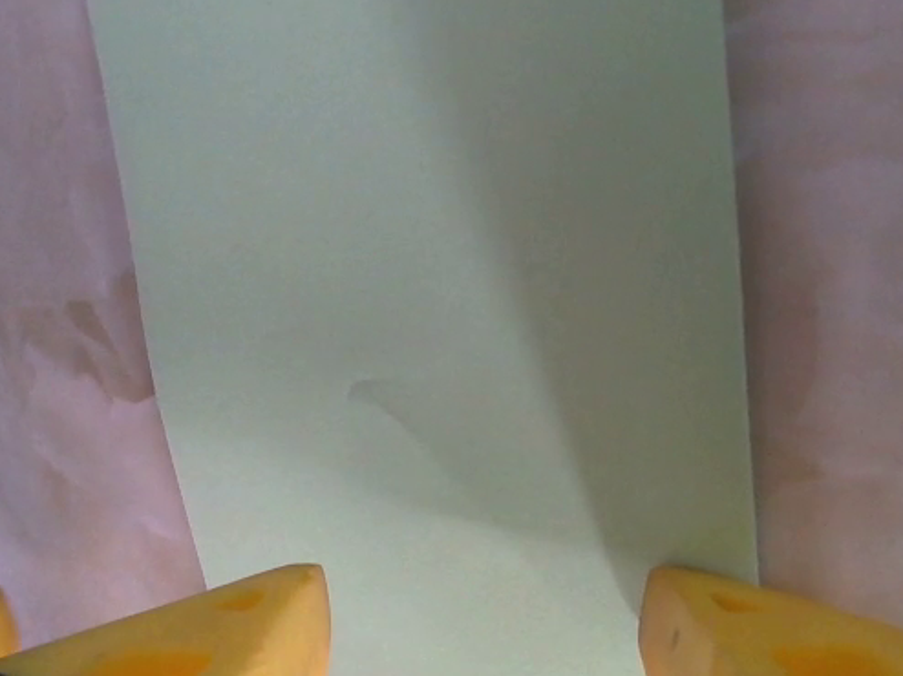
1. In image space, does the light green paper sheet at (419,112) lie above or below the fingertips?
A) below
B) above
B
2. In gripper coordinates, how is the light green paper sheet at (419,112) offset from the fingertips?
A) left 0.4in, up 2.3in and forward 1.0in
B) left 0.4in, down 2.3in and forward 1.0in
A
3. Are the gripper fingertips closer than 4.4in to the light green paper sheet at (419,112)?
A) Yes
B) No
A
